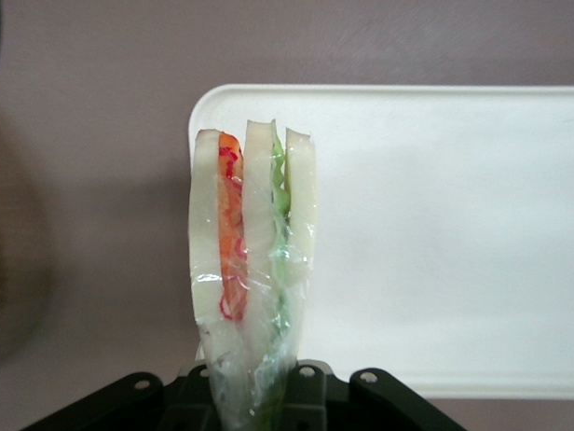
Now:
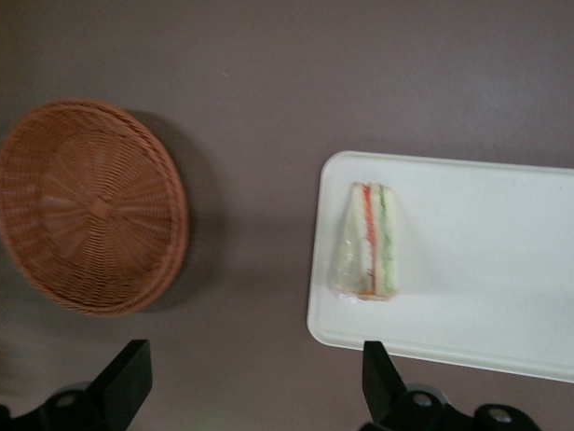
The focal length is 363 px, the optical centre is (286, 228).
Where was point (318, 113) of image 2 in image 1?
[169, 19]
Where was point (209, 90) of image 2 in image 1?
out of view
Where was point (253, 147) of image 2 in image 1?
[68, 91]
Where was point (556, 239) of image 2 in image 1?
[560, 200]
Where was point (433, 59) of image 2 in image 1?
out of view
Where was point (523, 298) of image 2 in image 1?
[514, 291]
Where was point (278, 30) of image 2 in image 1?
out of view
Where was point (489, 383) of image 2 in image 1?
[472, 409]
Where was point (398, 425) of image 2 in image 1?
on the gripper
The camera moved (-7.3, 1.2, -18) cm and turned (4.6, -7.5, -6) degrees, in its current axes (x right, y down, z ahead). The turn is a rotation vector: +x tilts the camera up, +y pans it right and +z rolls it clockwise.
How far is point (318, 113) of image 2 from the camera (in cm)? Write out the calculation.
Match in image 1: (169, 19)
Lens distortion: small
Without the rotation = (169, 19) rotated by (-4.6, 7.5, 6) degrees = (242, 54)
Parallax in x = 242 - 318 = -76 px
Pixels from centre = 242 - 286 = -44 px
Depth = (focal length · move right - pixels from centre · move ahead) / parallax = (363 · (-7.3) - (-44) · (-18)) / (-76) = (-2649.9 - 792) / (-76) = -3441.9 / (-76) = 45.3 cm
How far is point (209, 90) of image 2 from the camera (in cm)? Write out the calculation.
Match in image 1: out of view, so can't triangulate
Depth ≈ 47.1 cm
